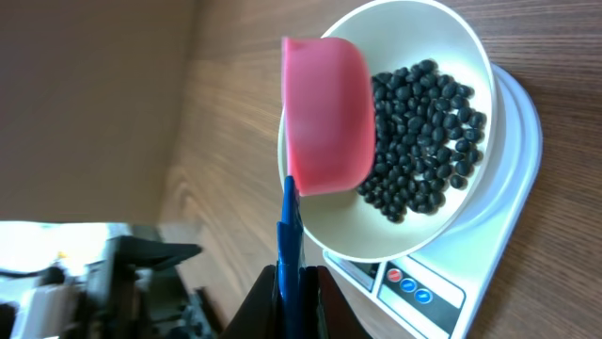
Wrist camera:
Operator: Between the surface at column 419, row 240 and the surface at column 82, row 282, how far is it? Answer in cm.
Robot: 28.6cm
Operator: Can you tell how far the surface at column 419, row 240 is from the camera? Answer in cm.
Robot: 17.9cm
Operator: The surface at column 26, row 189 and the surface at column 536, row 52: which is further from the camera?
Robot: the surface at column 26, row 189
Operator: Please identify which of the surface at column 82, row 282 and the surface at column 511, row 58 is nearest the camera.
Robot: the surface at column 511, row 58
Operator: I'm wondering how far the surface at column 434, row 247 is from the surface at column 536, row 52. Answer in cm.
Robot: 15.6cm
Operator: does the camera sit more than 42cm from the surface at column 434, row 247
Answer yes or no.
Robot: no
